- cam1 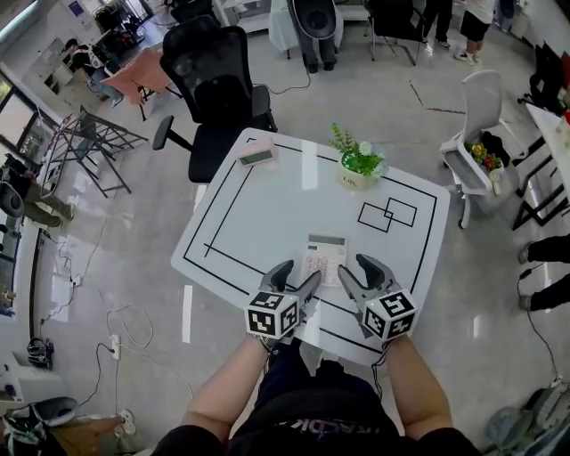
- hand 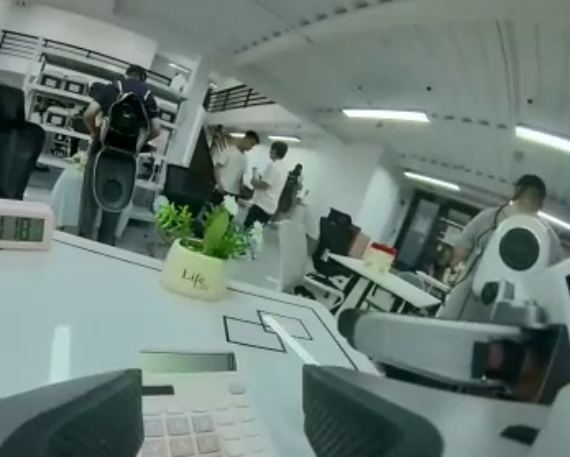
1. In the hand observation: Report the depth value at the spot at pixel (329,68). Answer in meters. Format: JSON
{"answer_m": 3.18}
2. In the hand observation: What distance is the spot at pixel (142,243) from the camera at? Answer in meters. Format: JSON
{"answer_m": 2.42}
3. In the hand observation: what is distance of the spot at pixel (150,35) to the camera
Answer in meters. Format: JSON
{"answer_m": 2.62}
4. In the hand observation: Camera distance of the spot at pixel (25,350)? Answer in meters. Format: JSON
{"answer_m": 0.14}
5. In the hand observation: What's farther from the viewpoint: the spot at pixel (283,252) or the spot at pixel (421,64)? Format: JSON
{"answer": "spot at pixel (421,64)"}
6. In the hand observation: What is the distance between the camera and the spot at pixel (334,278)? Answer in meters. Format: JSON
{"answer_m": 3.43}
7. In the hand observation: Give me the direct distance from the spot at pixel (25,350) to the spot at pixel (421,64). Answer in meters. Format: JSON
{"answer_m": 3.51}
